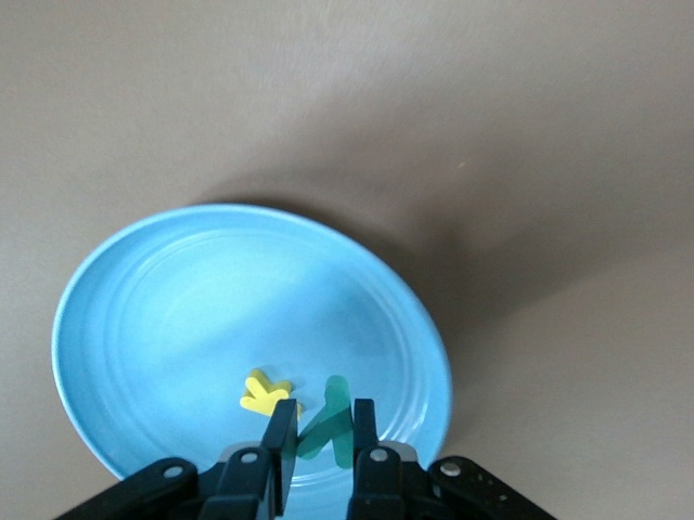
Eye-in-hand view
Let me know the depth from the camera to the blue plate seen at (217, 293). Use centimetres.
20.8
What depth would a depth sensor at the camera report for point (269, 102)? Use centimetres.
18.0
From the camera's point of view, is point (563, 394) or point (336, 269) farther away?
point (563, 394)
